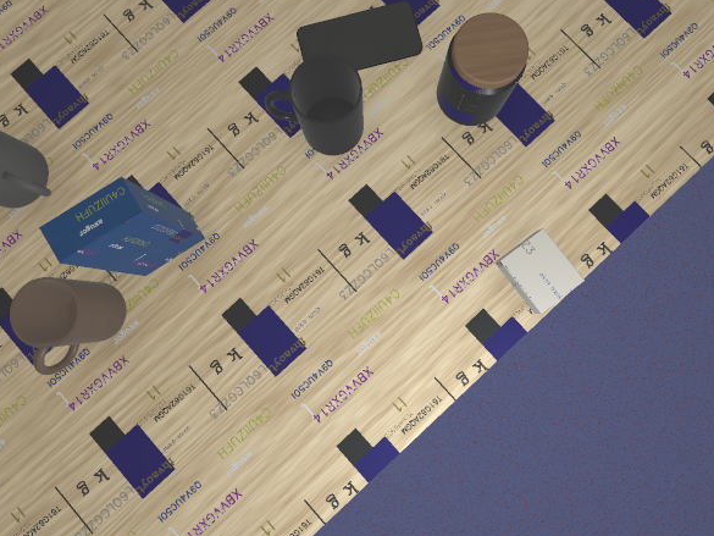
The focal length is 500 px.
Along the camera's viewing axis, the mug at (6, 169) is 0.591 m out.
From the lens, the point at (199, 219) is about 0.654 m away.
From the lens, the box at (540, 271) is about 0.608 m away.
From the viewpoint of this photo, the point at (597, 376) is 1.494 m away.
